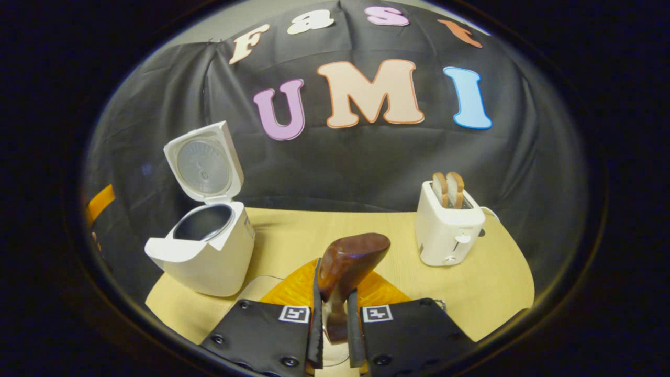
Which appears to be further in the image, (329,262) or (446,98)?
(446,98)

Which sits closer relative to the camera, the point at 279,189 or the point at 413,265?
the point at 413,265

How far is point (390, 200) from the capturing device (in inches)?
29.03

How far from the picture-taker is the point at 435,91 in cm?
46.1

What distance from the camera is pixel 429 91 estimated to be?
0.471 metres

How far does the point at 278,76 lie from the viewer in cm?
56.1

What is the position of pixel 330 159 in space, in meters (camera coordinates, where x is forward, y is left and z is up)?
(0.710, 0.019, 0.162)

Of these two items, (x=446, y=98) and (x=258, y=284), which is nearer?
(x=258, y=284)

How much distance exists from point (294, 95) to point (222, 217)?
60.7 cm

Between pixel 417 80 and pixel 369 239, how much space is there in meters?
0.724

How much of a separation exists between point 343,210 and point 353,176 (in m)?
0.200

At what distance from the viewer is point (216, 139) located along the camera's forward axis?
1.075 ft

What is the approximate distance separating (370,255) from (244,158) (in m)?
0.898

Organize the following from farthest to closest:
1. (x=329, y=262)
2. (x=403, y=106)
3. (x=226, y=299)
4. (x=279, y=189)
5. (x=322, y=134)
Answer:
(x=279, y=189) > (x=322, y=134) > (x=403, y=106) > (x=226, y=299) > (x=329, y=262)

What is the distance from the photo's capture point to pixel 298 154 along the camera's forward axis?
73.2 centimetres

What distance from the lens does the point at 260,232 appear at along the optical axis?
1.817 feet

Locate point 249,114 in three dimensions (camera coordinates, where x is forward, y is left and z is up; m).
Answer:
(0.691, 0.434, 0.454)

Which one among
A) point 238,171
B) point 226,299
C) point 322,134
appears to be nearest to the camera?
point 226,299

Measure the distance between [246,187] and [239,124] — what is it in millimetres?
396

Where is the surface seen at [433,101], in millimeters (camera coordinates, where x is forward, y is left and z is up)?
(487, -390, 411)

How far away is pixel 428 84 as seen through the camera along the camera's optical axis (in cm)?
45.4

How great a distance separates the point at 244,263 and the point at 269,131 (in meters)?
0.657

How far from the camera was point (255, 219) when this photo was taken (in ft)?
2.107
